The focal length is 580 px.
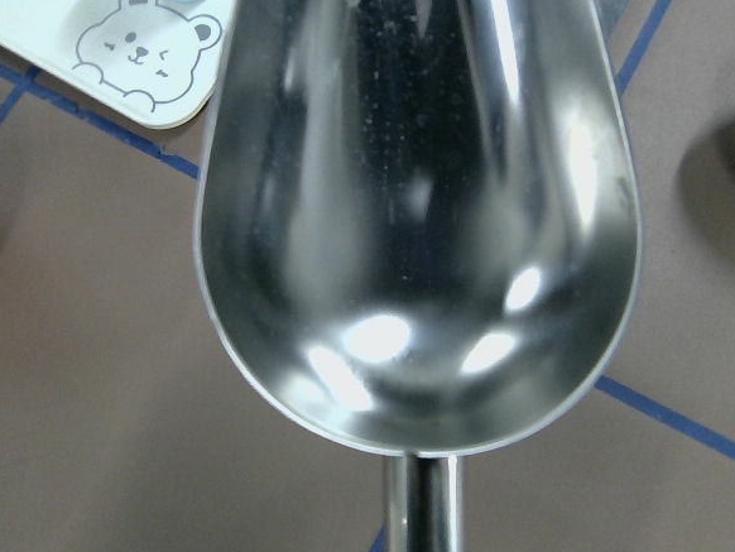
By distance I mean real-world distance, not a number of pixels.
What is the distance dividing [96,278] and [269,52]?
343 mm

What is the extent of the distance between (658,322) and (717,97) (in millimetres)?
180

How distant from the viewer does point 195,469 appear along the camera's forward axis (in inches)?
14.58

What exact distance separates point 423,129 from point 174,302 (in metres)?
0.33

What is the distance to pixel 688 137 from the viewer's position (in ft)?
1.38

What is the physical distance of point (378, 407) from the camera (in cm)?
9.4

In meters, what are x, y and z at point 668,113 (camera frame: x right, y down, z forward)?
(0.220, -0.119, 0.425)

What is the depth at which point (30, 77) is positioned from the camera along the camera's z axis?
0.45 meters

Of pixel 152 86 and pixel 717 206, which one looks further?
pixel 152 86

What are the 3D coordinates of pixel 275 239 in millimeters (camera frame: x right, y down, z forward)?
(-17, -7, 105)

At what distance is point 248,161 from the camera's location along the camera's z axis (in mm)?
108

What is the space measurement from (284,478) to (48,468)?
0.15 metres

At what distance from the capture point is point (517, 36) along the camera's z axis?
0.352 feet

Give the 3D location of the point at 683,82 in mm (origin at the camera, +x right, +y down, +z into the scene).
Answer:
(235, -144, 431)

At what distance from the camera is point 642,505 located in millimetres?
357

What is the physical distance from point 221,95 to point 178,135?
0.34m

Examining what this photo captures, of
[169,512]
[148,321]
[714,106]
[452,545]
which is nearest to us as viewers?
[452,545]

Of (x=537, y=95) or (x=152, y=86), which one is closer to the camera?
(x=537, y=95)

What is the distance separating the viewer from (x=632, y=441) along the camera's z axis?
0.37 metres

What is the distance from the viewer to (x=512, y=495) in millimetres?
360

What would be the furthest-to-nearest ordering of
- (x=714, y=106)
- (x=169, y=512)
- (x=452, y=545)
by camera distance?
(x=714, y=106), (x=169, y=512), (x=452, y=545)

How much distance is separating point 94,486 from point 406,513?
0.34 meters

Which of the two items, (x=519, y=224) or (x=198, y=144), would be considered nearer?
(x=519, y=224)
